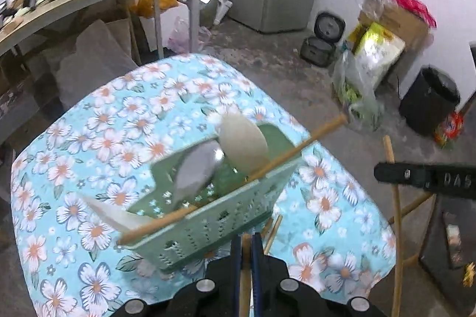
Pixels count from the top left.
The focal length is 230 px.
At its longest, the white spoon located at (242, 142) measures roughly 6cm.
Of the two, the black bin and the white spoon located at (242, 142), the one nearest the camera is the white spoon.
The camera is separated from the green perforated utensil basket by 19cm.
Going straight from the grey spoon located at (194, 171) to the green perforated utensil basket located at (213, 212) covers 4cm.
